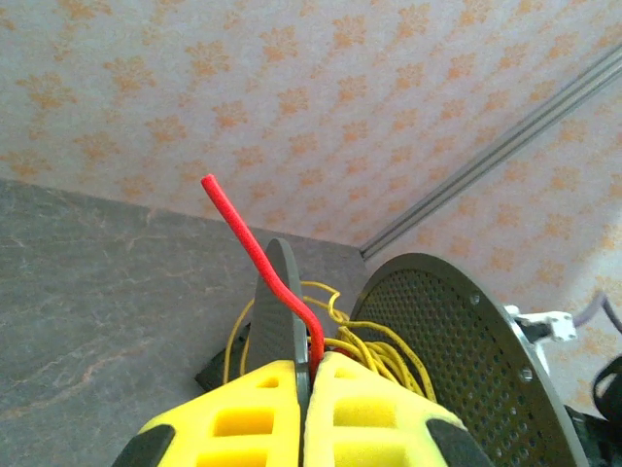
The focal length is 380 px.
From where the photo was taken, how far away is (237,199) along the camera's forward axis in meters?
0.721

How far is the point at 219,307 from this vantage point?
2.055 feet

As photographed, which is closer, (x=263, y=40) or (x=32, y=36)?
(x=32, y=36)

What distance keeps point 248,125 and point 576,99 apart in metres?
0.631

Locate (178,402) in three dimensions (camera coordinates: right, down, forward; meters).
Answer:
(-0.168, 0.220, 0.498)

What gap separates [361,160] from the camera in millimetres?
739

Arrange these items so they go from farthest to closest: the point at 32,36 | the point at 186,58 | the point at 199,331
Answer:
1. the point at 199,331
2. the point at 186,58
3. the point at 32,36

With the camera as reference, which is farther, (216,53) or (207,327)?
(207,327)

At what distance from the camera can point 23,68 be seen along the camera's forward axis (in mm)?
418

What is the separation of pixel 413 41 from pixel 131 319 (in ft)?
1.828

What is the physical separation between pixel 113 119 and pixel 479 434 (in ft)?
1.768

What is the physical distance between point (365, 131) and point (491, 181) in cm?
35.6

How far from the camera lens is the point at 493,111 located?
736 mm

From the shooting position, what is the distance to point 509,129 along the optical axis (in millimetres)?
800

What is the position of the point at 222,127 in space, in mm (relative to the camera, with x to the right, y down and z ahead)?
(-126, -159, 572)

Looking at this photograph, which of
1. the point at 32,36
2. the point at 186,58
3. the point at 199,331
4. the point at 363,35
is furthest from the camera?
the point at 199,331

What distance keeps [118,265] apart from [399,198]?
2.036 ft

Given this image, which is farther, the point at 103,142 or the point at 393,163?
the point at 393,163

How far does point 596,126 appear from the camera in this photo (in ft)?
2.348

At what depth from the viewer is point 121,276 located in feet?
1.800

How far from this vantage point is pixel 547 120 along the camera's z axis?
0.756 m

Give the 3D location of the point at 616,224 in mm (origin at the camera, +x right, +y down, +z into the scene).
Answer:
(555, -18, 678)

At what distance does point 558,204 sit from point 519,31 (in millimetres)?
344
